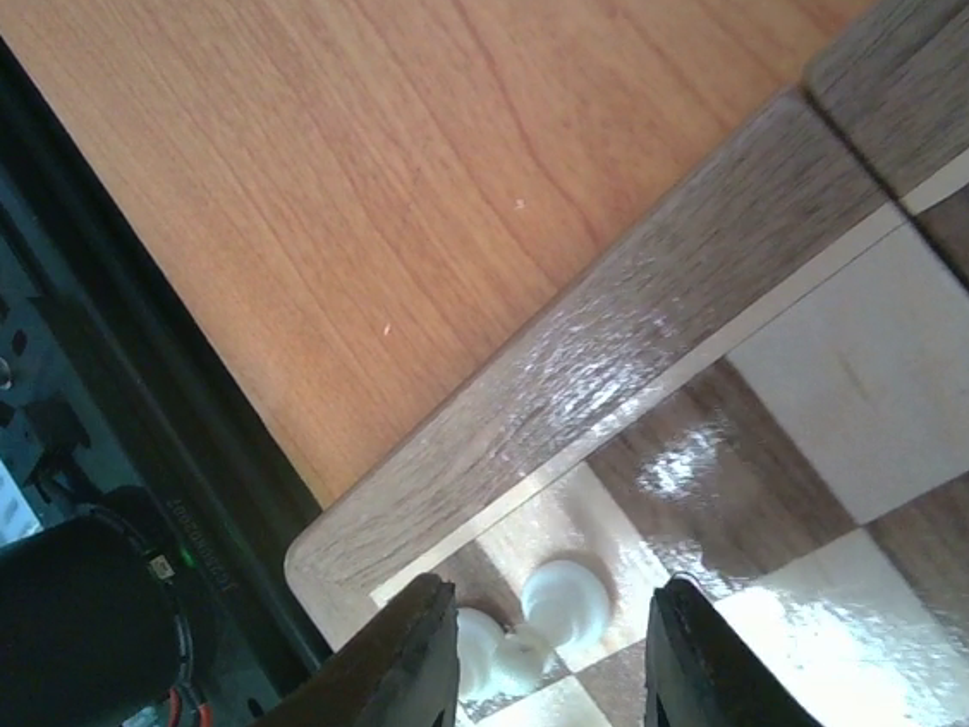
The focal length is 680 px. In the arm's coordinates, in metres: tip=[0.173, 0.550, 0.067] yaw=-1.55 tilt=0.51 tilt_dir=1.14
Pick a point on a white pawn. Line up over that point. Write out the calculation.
White pawn: at (567, 600)
Going straight down, the gripper lands at: (613, 551)
Error right in the image ≈ -0.007 m
Error up in the image ≈ -0.011 m
Image right, in the arm's axes = (cos(yaw), sin(yaw)) = (cos(-1.55), sin(-1.55)) = (0.021, -1.000)
Image up, in the arm's axes = (-sin(yaw), cos(yaw)) = (1.000, 0.021)
Move = error right * image right + error up * image up = -0.007 * (0.021, -1.000) + (-0.011) * (1.000, 0.021) = (-0.011, 0.007) m
Target = tip + move = (0.173, 0.550) + (-0.011, 0.007) = (0.162, 0.557) m
Distance to move = sqrt((-0.011)^2 + 0.007^2) = 0.013 m
Already lined up (within 0.02 m)? 0.013 < 0.02, so yes
